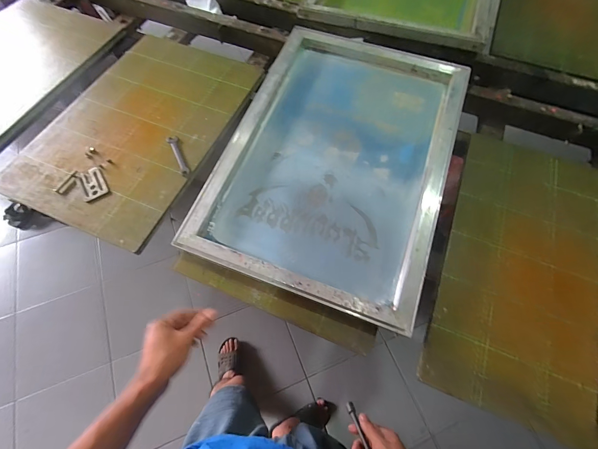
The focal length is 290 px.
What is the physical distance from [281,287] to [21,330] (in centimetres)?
159.3

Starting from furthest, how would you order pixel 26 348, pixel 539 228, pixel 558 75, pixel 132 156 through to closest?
pixel 26 348 → pixel 558 75 → pixel 132 156 → pixel 539 228

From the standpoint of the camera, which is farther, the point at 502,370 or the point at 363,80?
the point at 363,80

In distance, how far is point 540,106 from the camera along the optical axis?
69.2 centimetres

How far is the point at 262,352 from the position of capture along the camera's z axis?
135.1cm

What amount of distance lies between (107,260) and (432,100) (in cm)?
158.4

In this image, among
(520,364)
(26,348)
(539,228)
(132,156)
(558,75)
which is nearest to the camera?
(520,364)

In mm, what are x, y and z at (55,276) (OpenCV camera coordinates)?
(-1264, 269, 1480)

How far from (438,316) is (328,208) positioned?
29.1cm

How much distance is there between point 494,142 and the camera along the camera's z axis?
73.1 cm

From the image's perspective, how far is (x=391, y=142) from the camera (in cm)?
65.6

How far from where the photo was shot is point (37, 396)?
126.6 cm

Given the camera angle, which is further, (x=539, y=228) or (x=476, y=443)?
(x=476, y=443)

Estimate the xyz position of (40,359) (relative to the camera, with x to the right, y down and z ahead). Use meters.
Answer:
(-1.204, 0.628, 1.326)

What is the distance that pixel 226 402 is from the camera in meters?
0.649

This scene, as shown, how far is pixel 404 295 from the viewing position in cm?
51.1

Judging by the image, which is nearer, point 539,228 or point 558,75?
point 539,228

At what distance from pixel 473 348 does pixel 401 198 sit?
30.9 cm

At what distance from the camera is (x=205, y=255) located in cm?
54.7

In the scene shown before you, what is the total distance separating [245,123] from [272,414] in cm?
122.5

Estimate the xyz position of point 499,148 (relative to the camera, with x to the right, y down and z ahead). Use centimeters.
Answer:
(50.4, -19.1, 71.7)

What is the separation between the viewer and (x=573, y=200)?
0.608 metres

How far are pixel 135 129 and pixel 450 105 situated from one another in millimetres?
752
